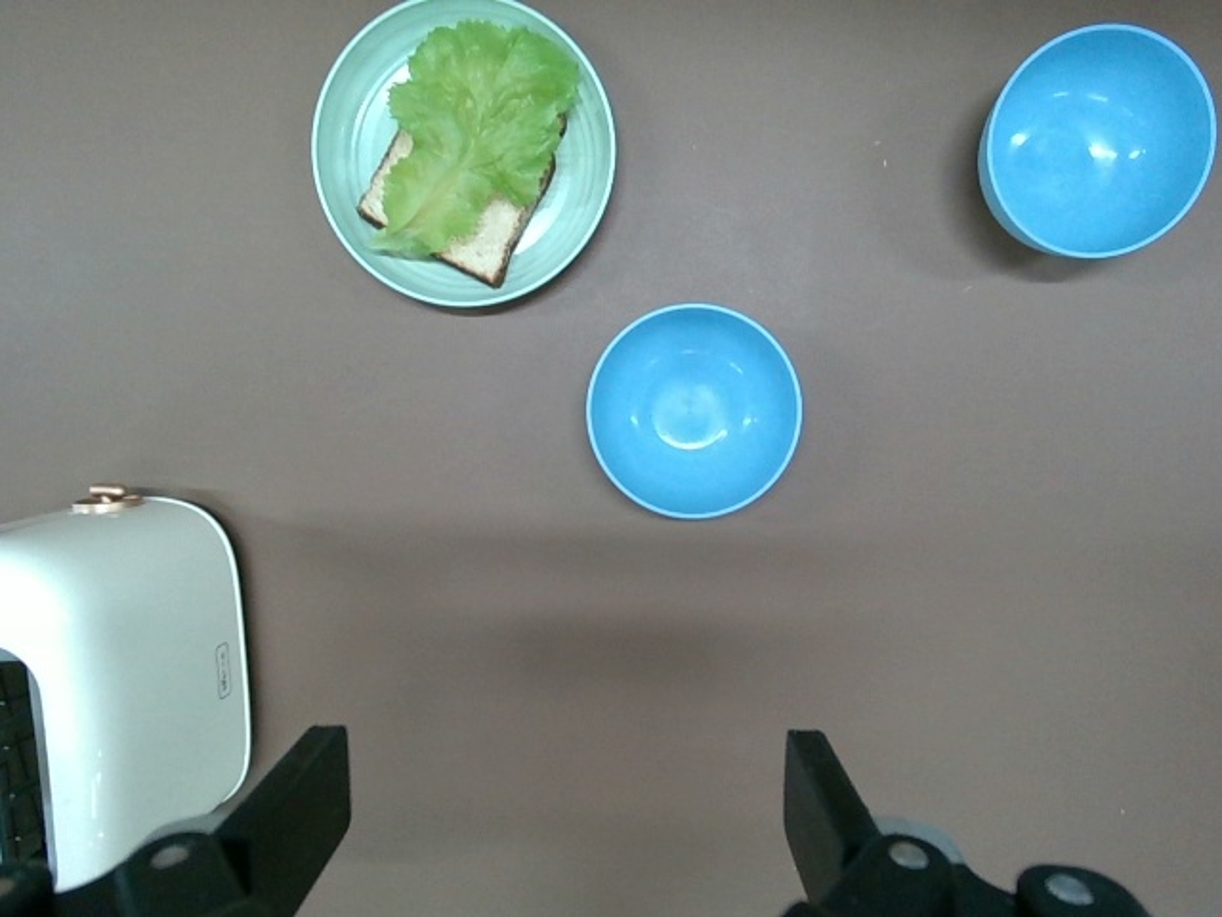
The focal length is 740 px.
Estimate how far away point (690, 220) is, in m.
0.505
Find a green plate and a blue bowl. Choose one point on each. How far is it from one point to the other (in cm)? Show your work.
Green plate: at (354, 125), depth ≈ 49.3 cm
Blue bowl: at (694, 402), depth ≈ 50.8 cm
Difference across the image ≈ 29.4 cm
Depth difference = 50.8 - 49.3 = 1.5 cm
Total distance = sqrt(difference across the image^2 + depth difference^2) = sqrt(29.4^2 + 1.5^2) = 29.4 cm
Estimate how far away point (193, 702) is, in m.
0.471
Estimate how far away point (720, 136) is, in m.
0.498
